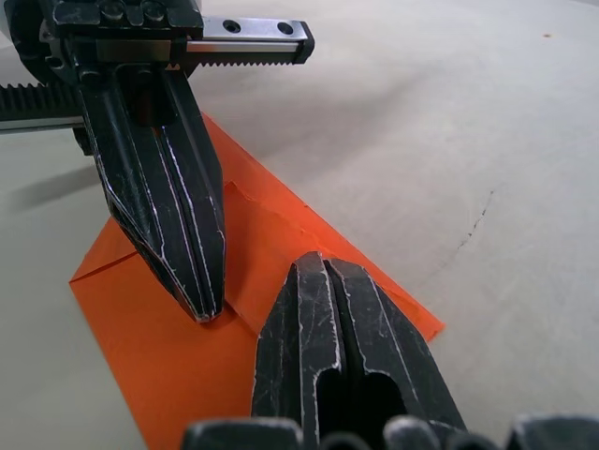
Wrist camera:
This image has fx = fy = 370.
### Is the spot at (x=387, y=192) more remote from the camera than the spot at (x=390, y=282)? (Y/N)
Y

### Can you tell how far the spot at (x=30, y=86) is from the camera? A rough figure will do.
109 millimeters

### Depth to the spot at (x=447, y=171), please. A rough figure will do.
148 millimeters

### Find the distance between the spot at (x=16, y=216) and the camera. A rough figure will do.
121 millimeters

